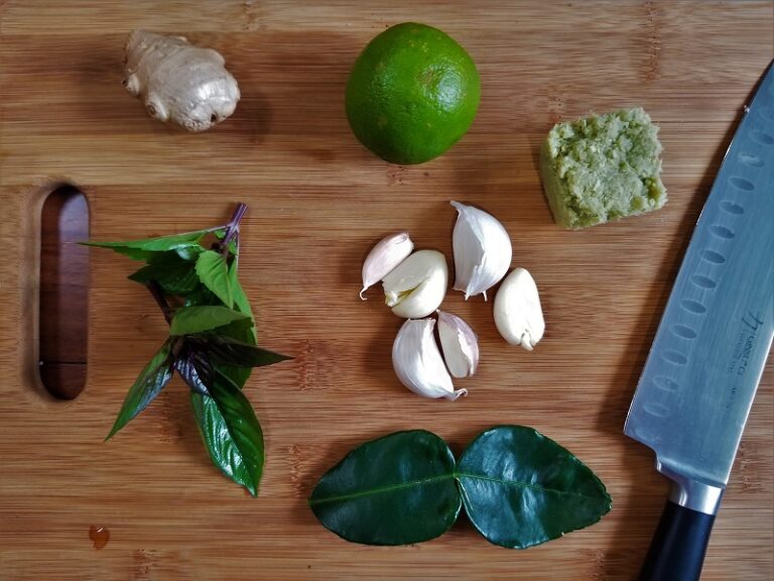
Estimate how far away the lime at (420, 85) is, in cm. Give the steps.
Edge pixels: (410, 22), (410, 165)
True size: about 5.6 cm
Size in pixels = 165 - 22 = 143 px
Focal length: about 580 px
Depth = focal length * true size / size in pixels = 580 * 5.6 / 143 = 22.7 cm
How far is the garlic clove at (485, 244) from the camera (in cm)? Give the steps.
Edge pixels: (466, 204), (467, 299)
True size: about 4.0 cm
Size in pixels = sqrt((467 - 466)^2 + (299 - 204)^2) = 95 px
Depth = focal length * true size / size in pixels = 580 * 4.0 / 95 = 24.4 cm
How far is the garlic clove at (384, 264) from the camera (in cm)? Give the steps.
Edge pixels: (412, 241), (358, 296)
True size: about 3.3 cm
Size in pixels = sqrt((412 - 358)^2 + (296 - 241)^2) = 77 px
Depth = focal length * true size / size in pixels = 580 * 3.3 / 77 = 24.9 cm
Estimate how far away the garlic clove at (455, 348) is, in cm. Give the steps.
Edge pixels: (448, 312), (462, 378)
True size: about 2.8 cm
Size in pixels = sqrt((462 - 448)^2 + (378 - 312)^2) = 67 px
Depth = focal length * true size / size in pixels = 580 * 2.8 / 67 = 24.2 cm
